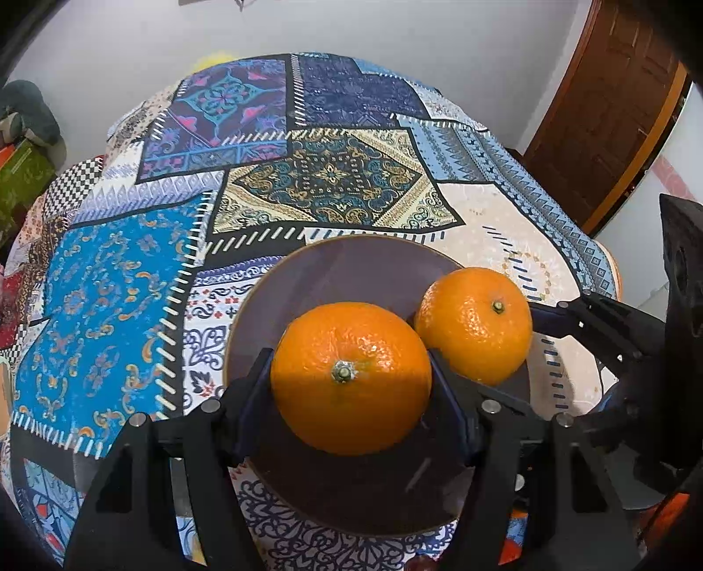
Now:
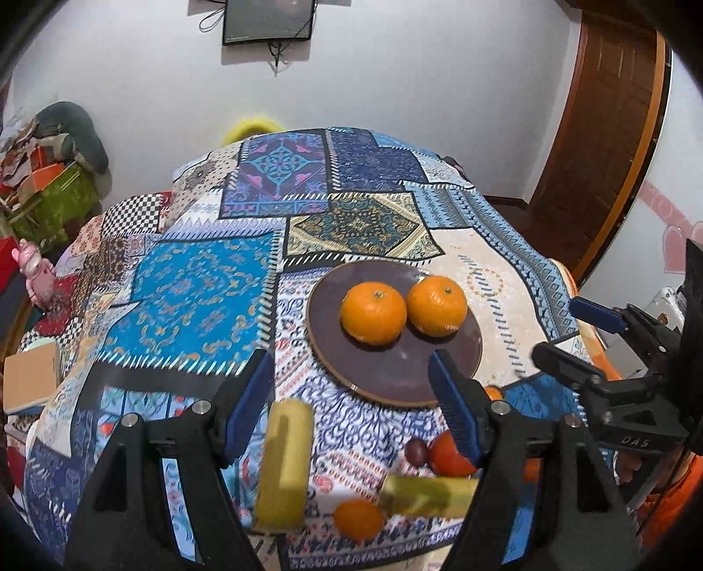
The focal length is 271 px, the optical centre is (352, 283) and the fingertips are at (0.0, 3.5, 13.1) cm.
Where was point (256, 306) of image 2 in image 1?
[153, 345]
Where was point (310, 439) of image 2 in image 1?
out of view
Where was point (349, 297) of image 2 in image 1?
[292, 338]
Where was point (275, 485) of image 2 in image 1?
out of view
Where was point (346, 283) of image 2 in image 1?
[302, 292]
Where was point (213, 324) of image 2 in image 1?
[101, 377]
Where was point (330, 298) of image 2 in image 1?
[269, 327]
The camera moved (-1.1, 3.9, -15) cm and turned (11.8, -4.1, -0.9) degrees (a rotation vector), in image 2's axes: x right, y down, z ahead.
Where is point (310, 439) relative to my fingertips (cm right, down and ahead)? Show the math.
Same point in image 1: out of view, so can't triangulate
Depth ≈ 17.7 cm
Right of the camera ≈ -3.2 cm
Down from the camera ≈ 11.6 cm
Offset = (right, down, depth) − fingertips = (-3.2, 11.6, 17.7) − (0.0, 3.5, 13.1) = (-3.2, 8.1, 4.6) cm
Between the fingers? no
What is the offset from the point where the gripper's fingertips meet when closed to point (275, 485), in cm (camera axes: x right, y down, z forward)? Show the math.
Same point in image 1: out of view, so can't triangulate
Depth ≈ 13.9 cm
Right of the camera ≈ -5.2 cm
Down from the camera ≈ 13.5 cm
Offset = (right, down, depth) − fingertips = (-5.2, 13.5, 13.9) − (0.0, 3.5, 13.1) = (-5.2, 10.0, 0.8) cm
Between the fingers? no
